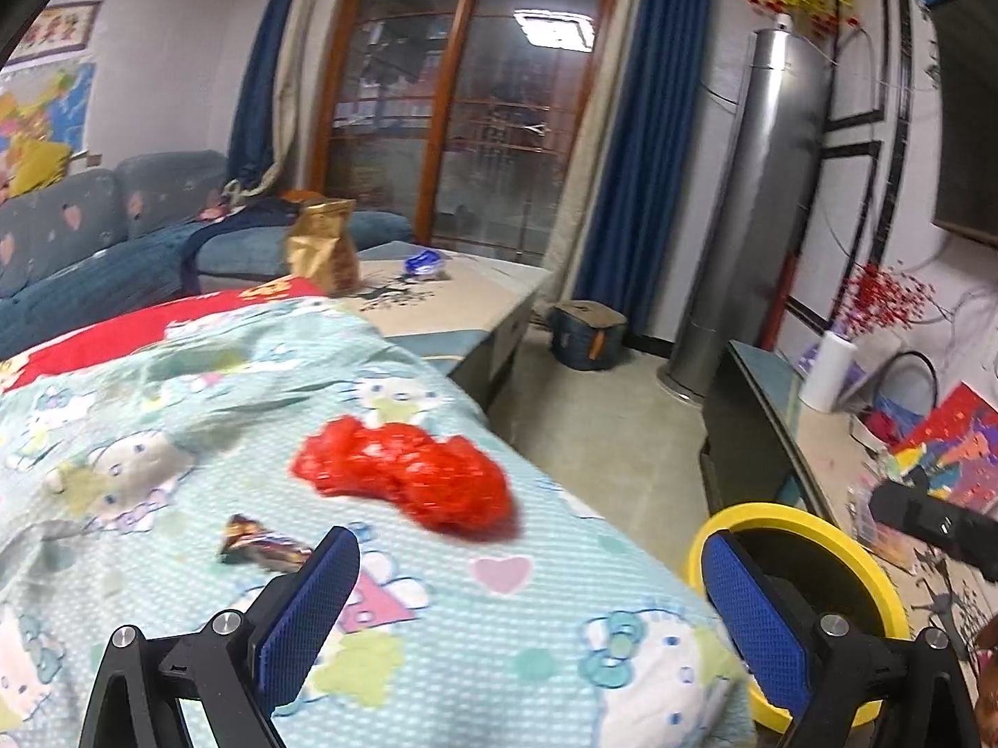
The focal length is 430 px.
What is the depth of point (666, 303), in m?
2.082
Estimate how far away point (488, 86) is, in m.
1.895
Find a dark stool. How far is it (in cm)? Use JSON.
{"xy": [587, 333], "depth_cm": 178.5}
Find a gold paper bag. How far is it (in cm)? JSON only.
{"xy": [324, 246], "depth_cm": 88.3}
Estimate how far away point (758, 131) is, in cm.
126.2
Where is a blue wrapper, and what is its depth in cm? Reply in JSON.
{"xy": [424, 263], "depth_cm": 120.9}
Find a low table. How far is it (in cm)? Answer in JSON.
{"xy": [466, 295], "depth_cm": 115.2}
